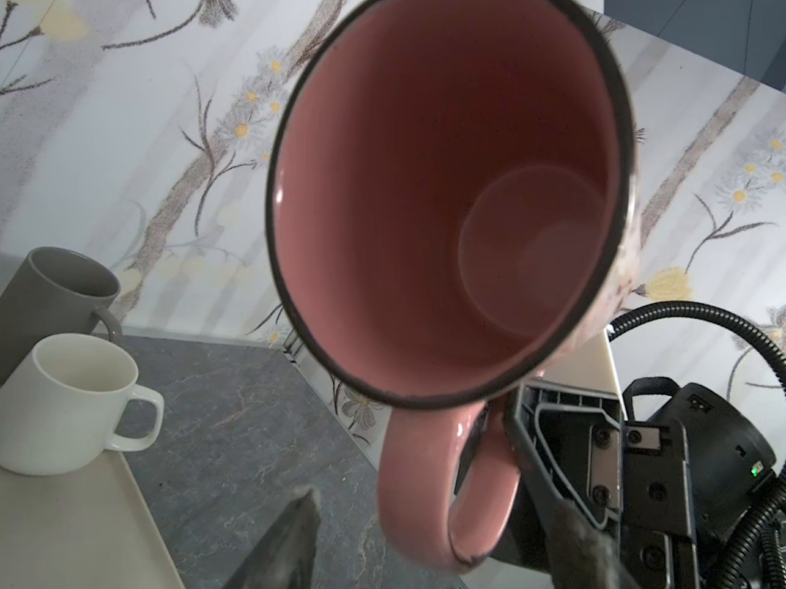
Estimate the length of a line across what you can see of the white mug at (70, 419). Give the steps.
Real size: about 11.3 cm
Edge pixels: (46, 337), (84, 465)
Size in pixels = sqrt((84 - 46)^2 + (465 - 337)^2) = 134 px
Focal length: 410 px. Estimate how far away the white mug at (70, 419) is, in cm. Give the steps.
Depth = focal length * real size / size in pixels = 410 * 11.3 / 134 = 34.6 cm
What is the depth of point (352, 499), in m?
0.634
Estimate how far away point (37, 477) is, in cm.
35.6
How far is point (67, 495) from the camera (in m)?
0.362
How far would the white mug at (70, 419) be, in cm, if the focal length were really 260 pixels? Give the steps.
Depth = focal length * real size / size in pixels = 260 * 11.3 / 134 = 21.9 cm
